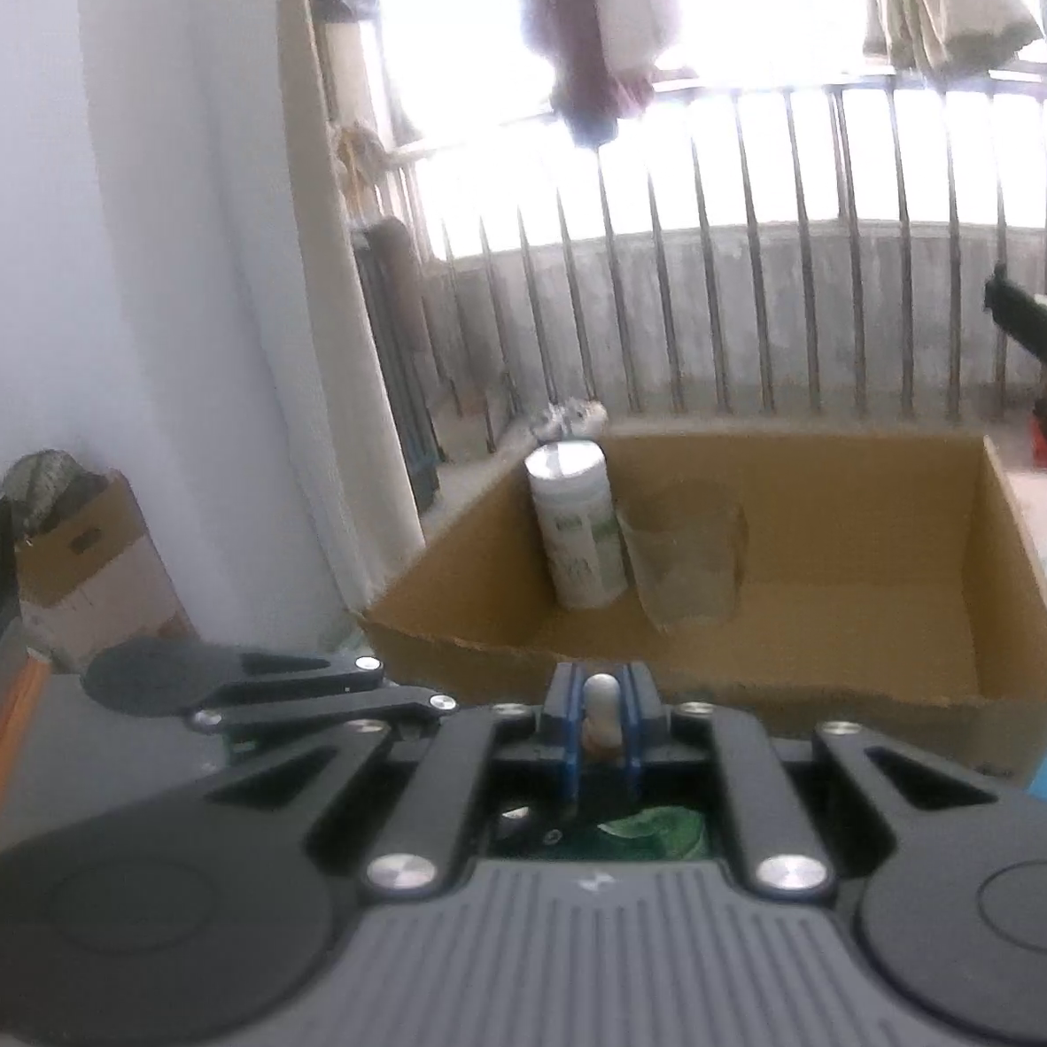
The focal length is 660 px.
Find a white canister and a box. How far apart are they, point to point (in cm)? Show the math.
White canister: pixel (574, 507), depth ≈ 43.0 cm
Box: pixel (898, 607), depth ≈ 41.9 cm
Difference across the image ≈ 23.2 cm
Depth difference = 43.0 - 41.9 = 1.1 cm
Straight-line distance = √(difference across the image² + depth difference²) = √(23.2² + 1.1²) = 23.2 cm
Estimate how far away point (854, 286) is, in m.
1.780
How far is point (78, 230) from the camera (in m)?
0.791
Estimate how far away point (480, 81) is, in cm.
192.5
